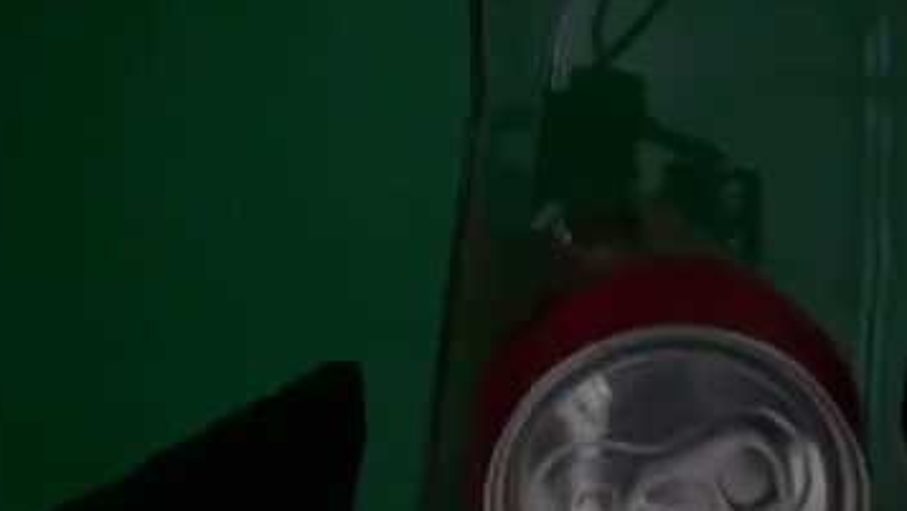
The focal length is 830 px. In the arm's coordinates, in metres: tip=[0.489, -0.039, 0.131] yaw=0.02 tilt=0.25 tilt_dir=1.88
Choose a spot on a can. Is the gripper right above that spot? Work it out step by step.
Can: pixel (674, 486)
Where the gripper would land: (614, 376)
Error right in the image ≈ 0.010 m
Error up in the image ≈ -0.015 m
Image right, in the arm's axes = (cos(yaw), sin(yaw)) = (cos(0.02), sin(0.02)) = (1.000, 0.020)
Image up, in the arm's axes = (-sin(yaw), cos(yaw)) = (-0.020, 1.000)
Move = error right * image right + error up * image up = 0.010 * (1.000, 0.020) + (-0.015) * (-0.020, 1.000) = (0.010, -0.015) m
New position = tip + move = (0.489, -0.039) + (0.010, -0.015) = (0.499, -0.054) m
Length of the move = sqrt(0.010^2 + (-0.015)^2) = 0.018 m
Lined up (within 0.02 m)? 0.018 < 0.02, so yes
